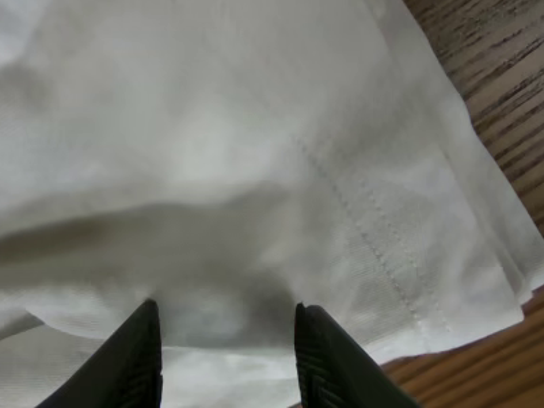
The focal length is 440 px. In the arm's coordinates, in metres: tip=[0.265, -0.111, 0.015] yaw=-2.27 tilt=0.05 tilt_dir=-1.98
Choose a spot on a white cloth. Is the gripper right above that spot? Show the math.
White cloth: at (139, 114)
Going straight down, the gripper lands at: (234, 257)
Offset right in the picture: about -0.021 m
Offset up in the picture: about 0.040 m
Picture right, in the arm's axes = (cos(yaw), sin(yaw)) = (cos(-2.27), sin(-2.27)) = (-0.644, -0.765)
Picture up, in the arm's axes = (-sin(yaw), cos(yaw)) = (0.765, -0.644)
Move = offset right * picture right + offset up * picture up = -0.021 * (-0.644, -0.765) + 0.040 * (0.765, -0.644) = (0.044, -0.010) m
Goal = tip + move = (0.265, -0.111) + (0.044, -0.010) = (0.309, -0.121) m
Distance to move = sqrt(0.044^2 + (-0.010)^2) = 0.045 m
Lined up (within 0.02 m)? 0.045 >= 0.02, so no
